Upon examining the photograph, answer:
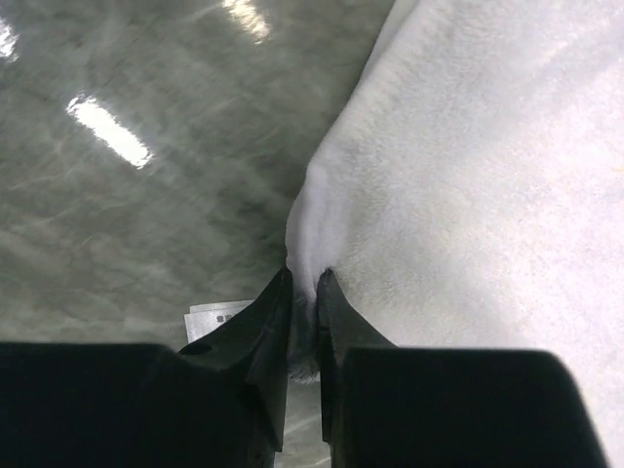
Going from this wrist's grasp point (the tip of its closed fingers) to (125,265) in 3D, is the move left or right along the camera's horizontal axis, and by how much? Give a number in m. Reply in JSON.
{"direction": "left", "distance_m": 0.066}

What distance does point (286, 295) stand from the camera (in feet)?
0.418

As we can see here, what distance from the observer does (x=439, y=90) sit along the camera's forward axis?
136mm

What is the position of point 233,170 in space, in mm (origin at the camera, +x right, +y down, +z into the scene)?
(-31, -22, 137)

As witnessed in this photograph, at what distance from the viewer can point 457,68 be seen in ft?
0.440

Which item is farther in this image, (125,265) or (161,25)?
(125,265)

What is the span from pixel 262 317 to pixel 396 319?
8.1 cm

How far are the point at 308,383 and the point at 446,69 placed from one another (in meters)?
0.141

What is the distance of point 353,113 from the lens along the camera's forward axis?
0.444 ft

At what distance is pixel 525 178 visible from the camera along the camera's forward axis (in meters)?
0.152

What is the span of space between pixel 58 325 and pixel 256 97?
112mm

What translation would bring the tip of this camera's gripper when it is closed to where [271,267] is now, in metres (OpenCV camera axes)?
(-0.014, -0.004, 0.003)

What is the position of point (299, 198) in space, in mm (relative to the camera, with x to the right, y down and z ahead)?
(-7, -13, 144)

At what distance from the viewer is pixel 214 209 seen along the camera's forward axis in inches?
5.51

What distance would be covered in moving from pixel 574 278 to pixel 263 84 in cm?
15.8

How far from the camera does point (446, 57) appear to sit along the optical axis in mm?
132

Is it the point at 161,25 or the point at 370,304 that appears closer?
the point at 161,25

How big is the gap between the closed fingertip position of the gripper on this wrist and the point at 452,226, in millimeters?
62

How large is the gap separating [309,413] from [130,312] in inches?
3.71

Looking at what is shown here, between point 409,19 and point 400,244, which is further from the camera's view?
point 400,244

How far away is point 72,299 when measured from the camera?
0.460 ft

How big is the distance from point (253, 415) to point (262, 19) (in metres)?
0.115

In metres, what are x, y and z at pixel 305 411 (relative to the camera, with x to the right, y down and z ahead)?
(-0.007, 0.085, 0.180)

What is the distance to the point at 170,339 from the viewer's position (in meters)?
0.154

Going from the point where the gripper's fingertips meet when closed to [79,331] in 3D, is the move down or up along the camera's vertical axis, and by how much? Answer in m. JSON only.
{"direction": "down", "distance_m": 0.019}
